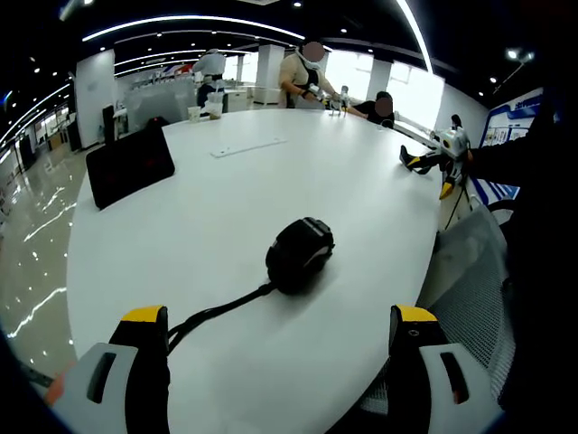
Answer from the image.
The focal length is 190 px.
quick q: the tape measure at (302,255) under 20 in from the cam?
yes

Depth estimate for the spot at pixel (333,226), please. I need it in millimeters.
352

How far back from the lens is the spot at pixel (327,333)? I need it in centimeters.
20.1

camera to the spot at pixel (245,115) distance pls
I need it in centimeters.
97.5

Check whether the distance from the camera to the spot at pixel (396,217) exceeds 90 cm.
no

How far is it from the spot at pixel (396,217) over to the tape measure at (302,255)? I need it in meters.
0.333

